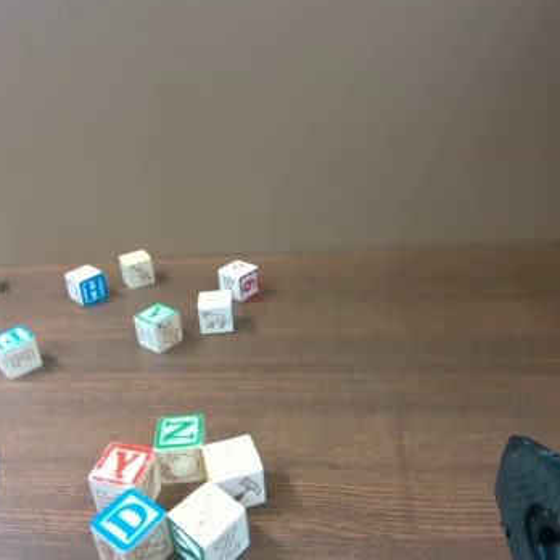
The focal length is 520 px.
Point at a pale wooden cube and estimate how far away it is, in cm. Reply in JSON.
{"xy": [210, 517], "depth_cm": 27.1}
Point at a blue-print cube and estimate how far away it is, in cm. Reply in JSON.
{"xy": [131, 530], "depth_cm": 26.7}
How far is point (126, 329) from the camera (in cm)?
50.5
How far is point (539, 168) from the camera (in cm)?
57.0
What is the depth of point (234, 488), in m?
0.297
